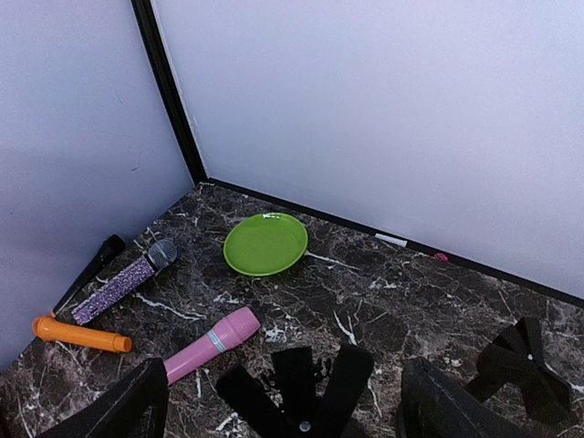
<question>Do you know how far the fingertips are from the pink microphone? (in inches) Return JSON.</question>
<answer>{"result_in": 13.1}</answer>
